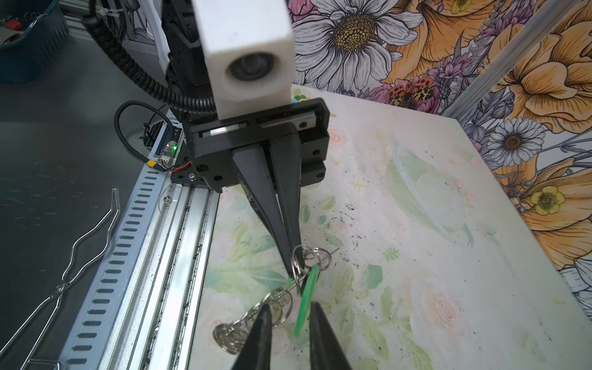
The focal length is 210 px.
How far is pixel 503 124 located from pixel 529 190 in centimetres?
19.0

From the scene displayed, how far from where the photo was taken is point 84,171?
1.069ft

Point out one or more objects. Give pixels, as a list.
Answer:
- bent wire (80,250)

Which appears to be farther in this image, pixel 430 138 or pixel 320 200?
pixel 430 138

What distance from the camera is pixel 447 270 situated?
37.8 cm

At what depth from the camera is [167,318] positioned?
256 mm

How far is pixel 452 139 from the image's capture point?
2.059 ft

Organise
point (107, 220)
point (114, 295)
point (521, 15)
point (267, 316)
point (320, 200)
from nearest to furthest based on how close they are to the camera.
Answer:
point (267, 316) → point (114, 295) → point (107, 220) → point (320, 200) → point (521, 15)

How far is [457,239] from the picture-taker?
42.3cm

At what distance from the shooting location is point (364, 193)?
432mm

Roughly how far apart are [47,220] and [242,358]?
0.38 m

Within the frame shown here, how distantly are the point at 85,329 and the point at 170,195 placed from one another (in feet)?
0.58

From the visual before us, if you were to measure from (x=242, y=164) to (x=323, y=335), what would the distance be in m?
0.09

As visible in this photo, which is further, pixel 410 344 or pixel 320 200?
pixel 320 200

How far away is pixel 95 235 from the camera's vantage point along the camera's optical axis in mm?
284

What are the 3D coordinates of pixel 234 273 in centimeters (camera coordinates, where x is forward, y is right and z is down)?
(29.8, -8.0, 10.8)

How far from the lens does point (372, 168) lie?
477 millimetres

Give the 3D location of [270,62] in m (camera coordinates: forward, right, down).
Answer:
(0.077, -0.008, -0.046)
